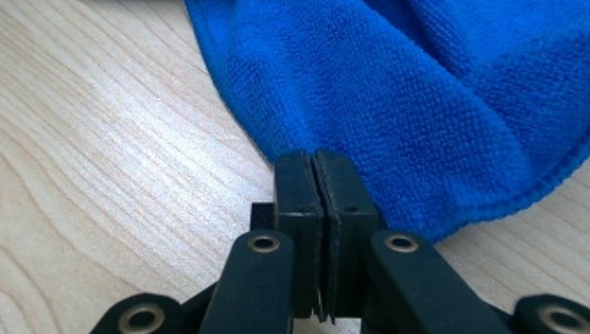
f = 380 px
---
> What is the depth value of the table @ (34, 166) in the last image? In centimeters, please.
Roughly 11.4 cm from the viewpoint.
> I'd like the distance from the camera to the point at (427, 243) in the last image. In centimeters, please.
The depth is 7.2 cm.
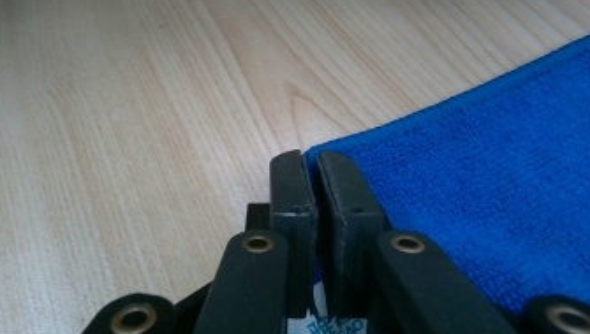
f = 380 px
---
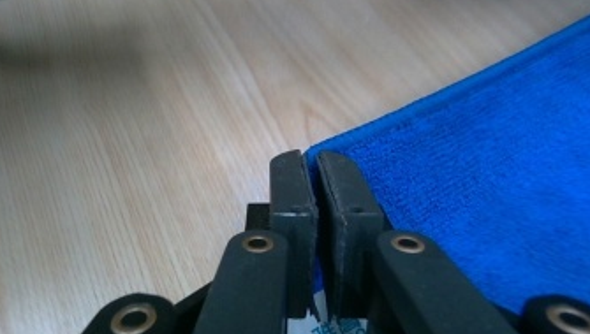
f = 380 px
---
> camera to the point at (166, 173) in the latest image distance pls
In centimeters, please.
It's 13.7 cm away.
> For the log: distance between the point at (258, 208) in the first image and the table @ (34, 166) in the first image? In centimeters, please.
My estimate is 7.7 cm.
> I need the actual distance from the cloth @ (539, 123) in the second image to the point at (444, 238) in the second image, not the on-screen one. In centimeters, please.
Best guess: 5.2 cm.
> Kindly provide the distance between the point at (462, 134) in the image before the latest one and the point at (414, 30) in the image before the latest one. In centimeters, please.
Roughly 6.0 cm.
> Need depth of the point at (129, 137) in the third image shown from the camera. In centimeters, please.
I'd estimate 14.3 cm.
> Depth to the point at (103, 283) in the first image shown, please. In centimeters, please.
Approximately 10.0 cm.
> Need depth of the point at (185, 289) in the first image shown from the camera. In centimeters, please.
10.1 cm from the camera.
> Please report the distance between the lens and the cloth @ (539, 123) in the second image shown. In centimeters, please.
11.5 cm, roughly.
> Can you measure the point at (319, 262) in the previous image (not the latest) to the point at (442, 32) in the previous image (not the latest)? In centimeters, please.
Somewhere around 10.9 cm.
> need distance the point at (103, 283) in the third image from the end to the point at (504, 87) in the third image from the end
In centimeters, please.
About 11.4 cm, straight-line.
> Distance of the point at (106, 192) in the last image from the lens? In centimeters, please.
Looks like 13.3 cm.
